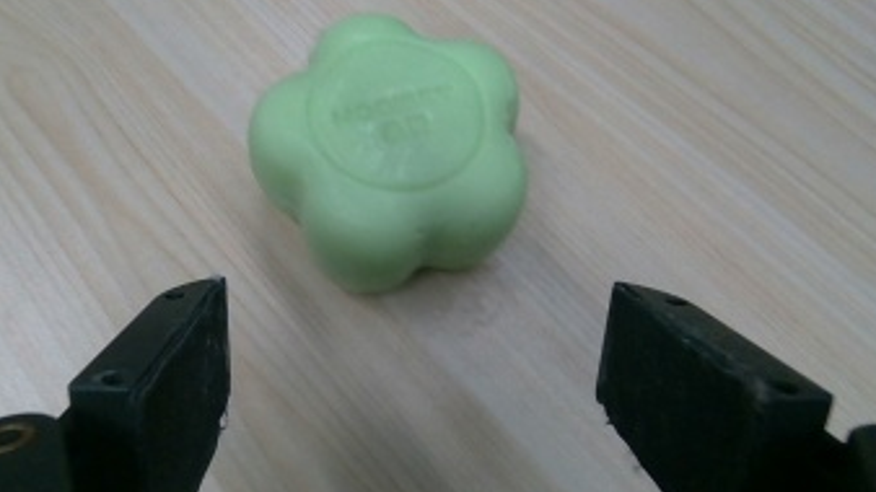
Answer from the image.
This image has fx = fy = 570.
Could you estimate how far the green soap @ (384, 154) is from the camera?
119mm.
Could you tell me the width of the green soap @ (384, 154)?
63mm.
